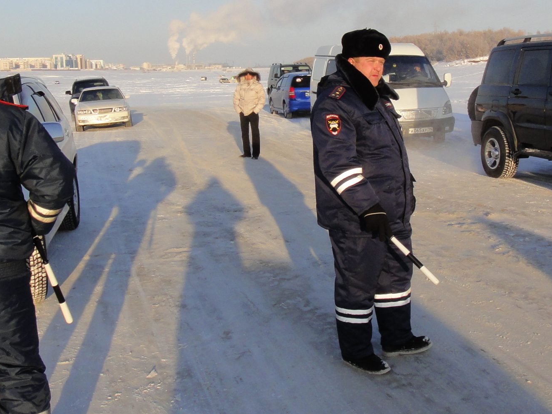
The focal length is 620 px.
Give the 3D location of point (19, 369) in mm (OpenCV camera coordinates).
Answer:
(-1070, 673, 2715)

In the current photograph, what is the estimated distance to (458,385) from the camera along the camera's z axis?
139 inches

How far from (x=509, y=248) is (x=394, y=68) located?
8129 millimetres

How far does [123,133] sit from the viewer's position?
17403 millimetres

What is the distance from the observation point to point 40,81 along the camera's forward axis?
809 centimetres

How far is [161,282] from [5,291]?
9.36 feet

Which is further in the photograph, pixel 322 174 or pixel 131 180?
pixel 131 180

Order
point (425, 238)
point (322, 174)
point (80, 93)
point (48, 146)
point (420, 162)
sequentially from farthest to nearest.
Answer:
point (80, 93)
point (420, 162)
point (425, 238)
point (322, 174)
point (48, 146)

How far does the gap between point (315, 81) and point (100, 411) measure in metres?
13.8

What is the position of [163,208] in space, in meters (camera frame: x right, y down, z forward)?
(-1.47, 0.00, 8.24)

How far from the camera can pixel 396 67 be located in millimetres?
13254

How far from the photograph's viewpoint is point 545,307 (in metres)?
4.50

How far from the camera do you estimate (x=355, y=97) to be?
3.57 metres

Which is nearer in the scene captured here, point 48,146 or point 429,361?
point 48,146

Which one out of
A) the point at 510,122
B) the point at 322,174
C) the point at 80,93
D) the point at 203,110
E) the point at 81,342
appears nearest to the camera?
the point at 322,174

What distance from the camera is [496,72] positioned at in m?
9.52

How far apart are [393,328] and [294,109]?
17466mm

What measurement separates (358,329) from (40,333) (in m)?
2.28

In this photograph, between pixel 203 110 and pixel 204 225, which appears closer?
pixel 204 225

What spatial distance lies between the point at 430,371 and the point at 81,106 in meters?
17.0

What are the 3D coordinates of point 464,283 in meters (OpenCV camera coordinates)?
(1.56, 0.63, 5.05)

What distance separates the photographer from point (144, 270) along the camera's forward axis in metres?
5.82

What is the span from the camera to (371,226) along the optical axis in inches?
131
